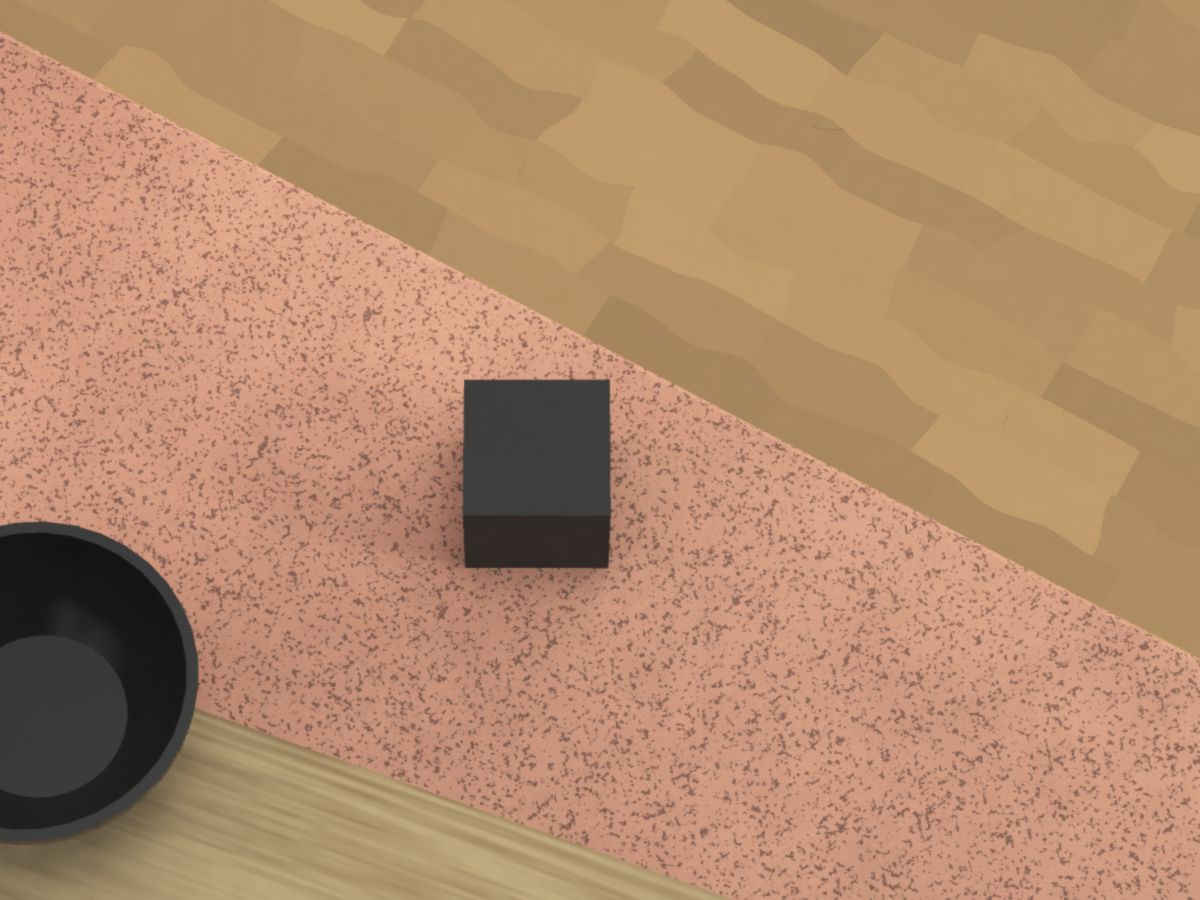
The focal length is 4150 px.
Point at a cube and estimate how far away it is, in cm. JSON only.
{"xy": [536, 473], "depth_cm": 105.5}
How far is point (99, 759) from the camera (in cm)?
105.9
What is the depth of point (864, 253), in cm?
207.5
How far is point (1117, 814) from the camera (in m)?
1.062
